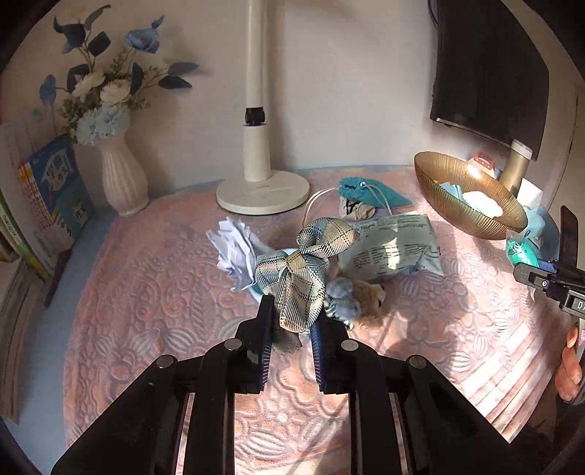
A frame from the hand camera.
Judging from the image, how far is the surface at (356, 398) from the plaid bow at pixel (304, 267)?
1) 9.6 cm
2) 6.1 cm
Answer: 2
What's the depth to the plaid bow at pixel (304, 267)?
1) 5.4 cm
2) 10.0 cm
3) 2.9 cm
Answer: 2
Compute the depth difference, the surface at (301, 120) minus the surface at (356, 398).
1) 36.0 cm
2) 58.1 cm
Answer: 1
